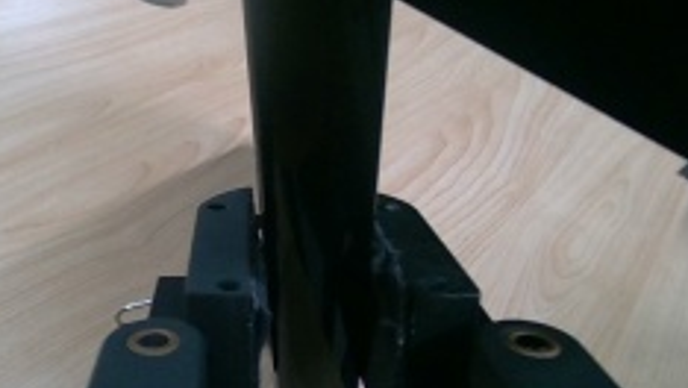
Q1. Estimate depth: the surface at column 198, row 60. Measure in centimetres.
A1. approx. 48.2 cm

Q2. Which lies at the greater depth: the surface at column 54, row 201 or the surface at column 604, row 186?
A2. the surface at column 604, row 186

Q3. How far into the scene is the surface at column 657, row 383, counting from the camera (centimetres)?
A3. approx. 38.9 cm

Q4. How far is the surface at column 657, row 383 to the surface at column 518, row 365 (centimetres)?
A4. approx. 36.4 cm

Q5. Depth estimate for the surface at column 545, row 207, please. Measure in centimetres.
A5. approx. 48.8 cm

